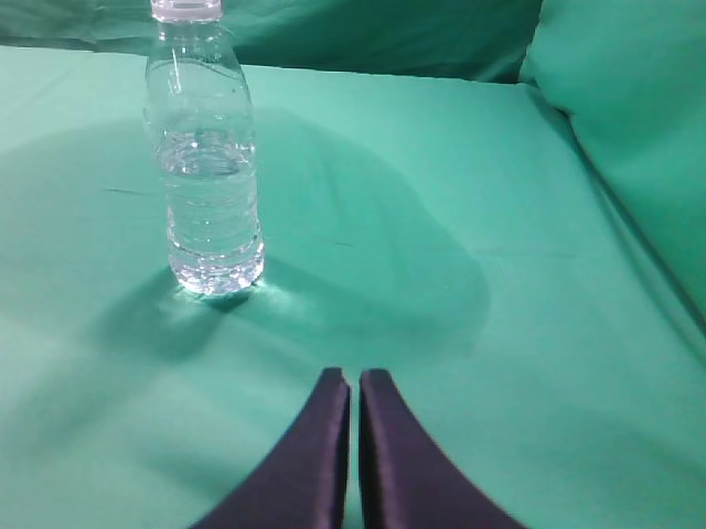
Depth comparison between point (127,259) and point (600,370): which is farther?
point (127,259)
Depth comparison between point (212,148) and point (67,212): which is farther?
point (67,212)
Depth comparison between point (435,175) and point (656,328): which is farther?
point (435,175)
